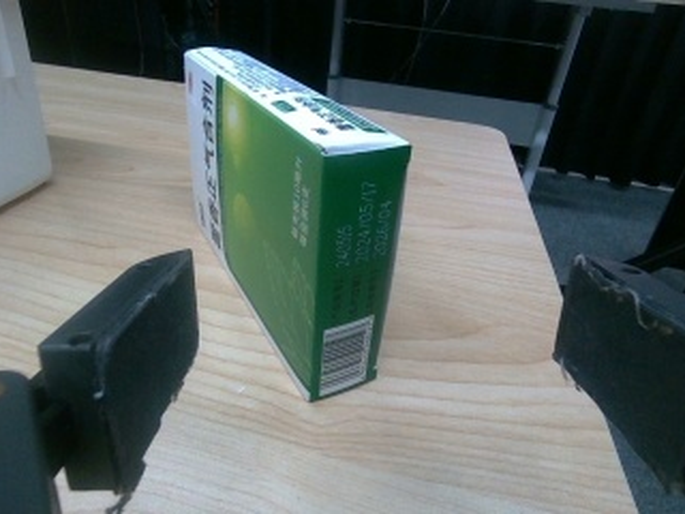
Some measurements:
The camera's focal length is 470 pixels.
**Question:** Compute the depth of the spot at pixel (204, 273) in camera coordinates. Answer in millimetres.
**Answer:** 220 millimetres

**Question:** Please verify whether the lens is less than 90 millimetres from the spot at pixel (343, 258). Write 1 for yes and 0 for no.
**Answer:** 0

**Question:** Pick the farther one: the spot at pixel (683, 253) or the spot at pixel (238, 73).
**Answer:** The spot at pixel (683, 253)

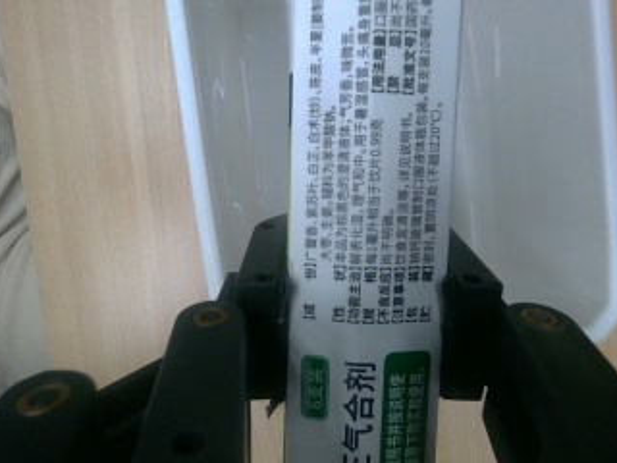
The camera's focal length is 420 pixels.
**Question:** Compute the depth of the spot at pixel (380, 436) in camera coordinates. Answer in millimetres.
**Answer:** 79 millimetres

**Question:** Please verify whether the lens is less than 200 millimetres from the spot at pixel (349, 408). Write 1 for yes and 0 for no.
**Answer:** 1

**Question:** Pick the farther one: the spot at pixel (419, 423) or the spot at pixel (114, 261).
**Answer:** The spot at pixel (114, 261)

